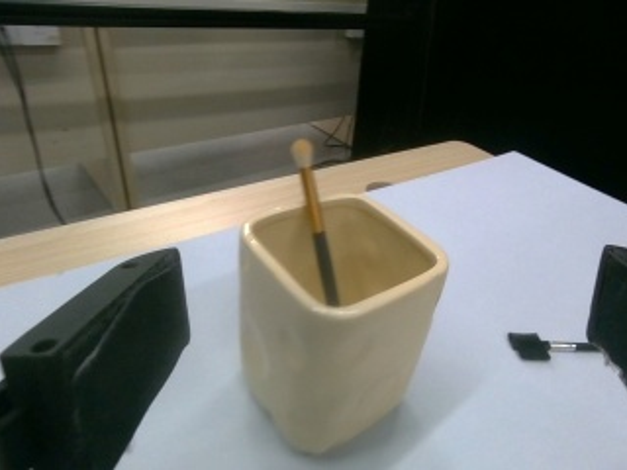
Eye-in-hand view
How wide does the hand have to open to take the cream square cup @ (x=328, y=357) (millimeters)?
roughly 96mm

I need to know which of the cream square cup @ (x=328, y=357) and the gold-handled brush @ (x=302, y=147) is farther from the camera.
the gold-handled brush

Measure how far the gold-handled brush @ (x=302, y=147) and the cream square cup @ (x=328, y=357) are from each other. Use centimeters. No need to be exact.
roughly 11cm

